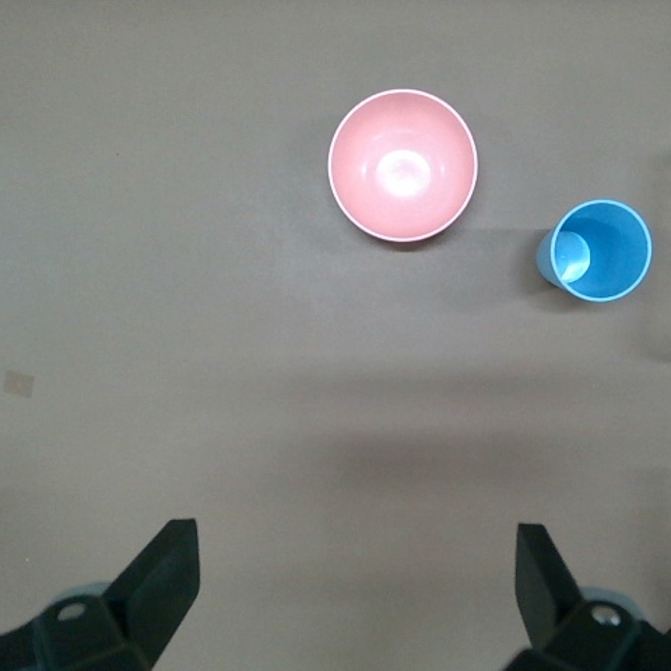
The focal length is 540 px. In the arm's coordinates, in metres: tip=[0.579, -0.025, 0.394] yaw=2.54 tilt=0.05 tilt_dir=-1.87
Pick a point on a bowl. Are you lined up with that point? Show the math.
Bowl: pixel (401, 153)
Spot straight below the gripper: (389, 369)
Error right in the picture ≈ 0.015 m
Error up in the picture ≈ 0.215 m
Picture right, in the arm's axes = (cos(yaw), sin(yaw)) = (cos(2.54), sin(2.54)) = (-0.824, 0.566)
Picture up, in the arm's axes = (-sin(yaw), cos(yaw)) = (-0.566, -0.824)
Move = error right × picture right + error up × picture up = 0.015 × (-0.824, 0.566) + 0.215 × (-0.566, -0.824) = (-0.134, -0.169) m
New position = tip + move = (0.579, -0.025) + (-0.134, -0.169) = (0.445, -0.194) m
Distance to move = √((-0.134)² + (-0.169)²) = 0.216 m
Lined up (within 0.02 m)? 0.216 ≥ 0.02, so no
